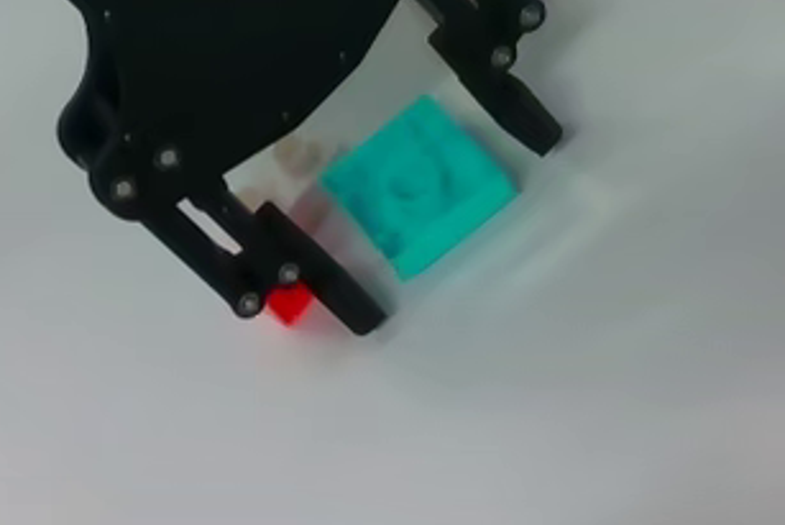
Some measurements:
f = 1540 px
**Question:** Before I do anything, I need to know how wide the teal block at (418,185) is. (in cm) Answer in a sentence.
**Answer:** Edge to edge, the teal block at (418,185) spans 3.1 cm.

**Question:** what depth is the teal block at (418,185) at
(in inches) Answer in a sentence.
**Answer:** The teal block at (418,185) appears at a camera distance of 13.3 in.

